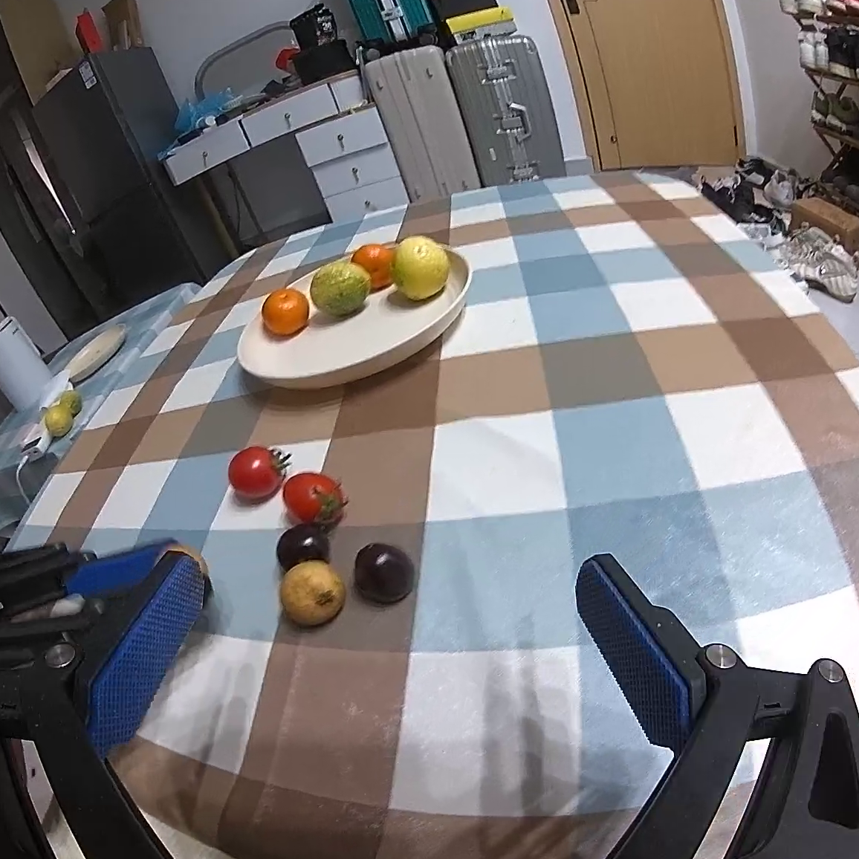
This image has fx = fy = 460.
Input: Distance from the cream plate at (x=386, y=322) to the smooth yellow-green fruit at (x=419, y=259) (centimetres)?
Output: approx. 6 centimetres
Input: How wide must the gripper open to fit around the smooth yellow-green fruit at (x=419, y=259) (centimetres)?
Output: approx. 4 centimetres
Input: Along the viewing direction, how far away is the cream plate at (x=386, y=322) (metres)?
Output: approx. 0.35 metres
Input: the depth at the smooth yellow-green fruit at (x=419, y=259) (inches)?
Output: approx. 13 inches
